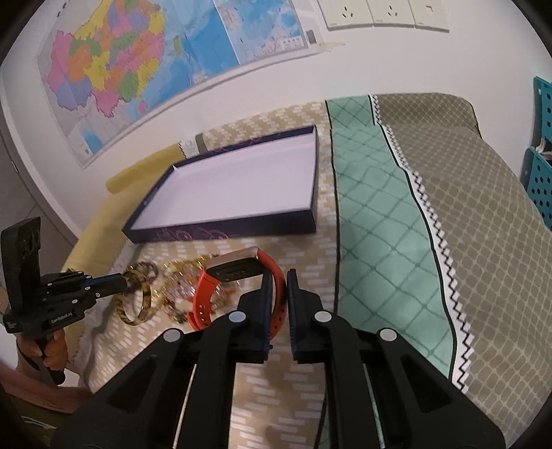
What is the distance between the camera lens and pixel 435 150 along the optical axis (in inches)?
8.43

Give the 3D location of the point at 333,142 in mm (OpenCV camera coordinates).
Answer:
(83, -119, 295)

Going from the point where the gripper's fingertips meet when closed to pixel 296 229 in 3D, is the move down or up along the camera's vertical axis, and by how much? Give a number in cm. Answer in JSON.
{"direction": "up", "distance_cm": 2.9}

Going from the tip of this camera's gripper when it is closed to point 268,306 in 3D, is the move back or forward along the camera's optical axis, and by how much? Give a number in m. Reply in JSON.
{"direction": "back", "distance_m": 0.045}

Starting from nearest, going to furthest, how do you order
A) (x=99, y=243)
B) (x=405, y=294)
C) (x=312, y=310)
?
(x=312, y=310) → (x=405, y=294) → (x=99, y=243)

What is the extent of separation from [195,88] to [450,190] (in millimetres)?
484

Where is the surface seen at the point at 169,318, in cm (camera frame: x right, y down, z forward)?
(-10.9, 9.6, 17.7)

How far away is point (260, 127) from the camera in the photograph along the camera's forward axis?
39.7 centimetres

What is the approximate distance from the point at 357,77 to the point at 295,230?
32.6 centimetres

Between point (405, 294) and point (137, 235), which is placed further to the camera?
point (137, 235)

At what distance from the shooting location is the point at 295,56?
0.990 ft

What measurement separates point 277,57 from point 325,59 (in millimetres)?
89

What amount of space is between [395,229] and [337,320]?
0.13m

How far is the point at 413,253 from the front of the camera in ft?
0.48

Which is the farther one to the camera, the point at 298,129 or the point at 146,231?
the point at 298,129

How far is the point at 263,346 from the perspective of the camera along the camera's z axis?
2.52 inches

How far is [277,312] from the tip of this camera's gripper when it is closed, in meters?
0.02

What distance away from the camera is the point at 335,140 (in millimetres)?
297

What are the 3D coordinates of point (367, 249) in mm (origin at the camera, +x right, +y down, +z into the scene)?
(75, 23, 165)

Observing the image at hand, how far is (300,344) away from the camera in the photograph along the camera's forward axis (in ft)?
0.21

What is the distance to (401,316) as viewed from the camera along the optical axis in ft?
0.39

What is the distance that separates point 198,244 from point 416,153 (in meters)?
0.30

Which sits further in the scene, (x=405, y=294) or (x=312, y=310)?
(x=405, y=294)

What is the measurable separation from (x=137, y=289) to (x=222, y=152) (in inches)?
10.52

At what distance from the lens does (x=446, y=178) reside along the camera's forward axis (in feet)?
0.58

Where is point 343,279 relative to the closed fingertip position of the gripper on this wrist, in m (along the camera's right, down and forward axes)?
(0.050, 0.008, 0.026)

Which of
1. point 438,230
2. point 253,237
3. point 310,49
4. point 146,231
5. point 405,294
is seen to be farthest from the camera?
point 310,49
